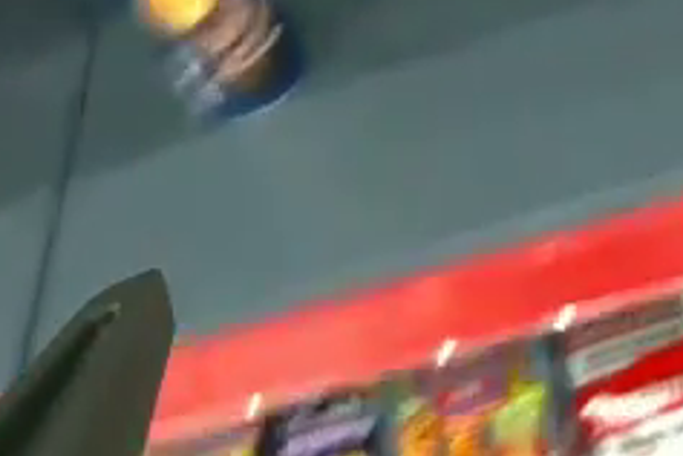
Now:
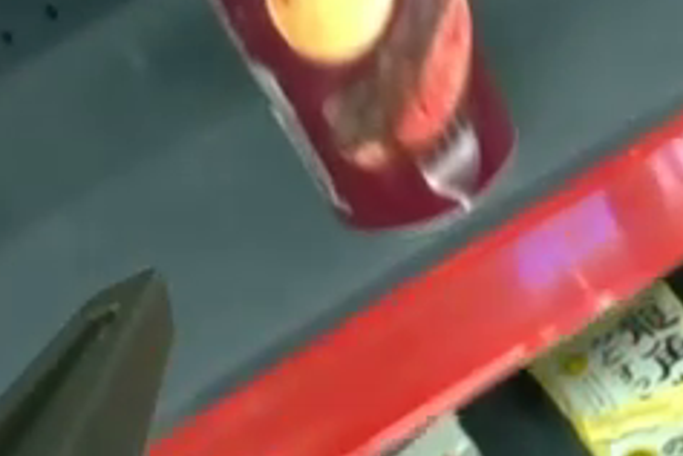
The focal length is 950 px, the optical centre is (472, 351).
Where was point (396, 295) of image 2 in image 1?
out of view
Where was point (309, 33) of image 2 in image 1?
out of view
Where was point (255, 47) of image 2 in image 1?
out of view
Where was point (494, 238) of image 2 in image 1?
out of view
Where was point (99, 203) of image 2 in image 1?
out of view
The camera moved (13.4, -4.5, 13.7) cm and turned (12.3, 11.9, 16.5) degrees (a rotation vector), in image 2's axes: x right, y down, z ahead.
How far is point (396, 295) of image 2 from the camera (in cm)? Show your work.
Same point in image 1: out of view, so can't triangulate
Depth by eye ≈ 28.1 cm
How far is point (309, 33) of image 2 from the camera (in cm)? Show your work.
Same point in image 1: out of view, so can't triangulate
Depth by eye ≈ 24.1 cm
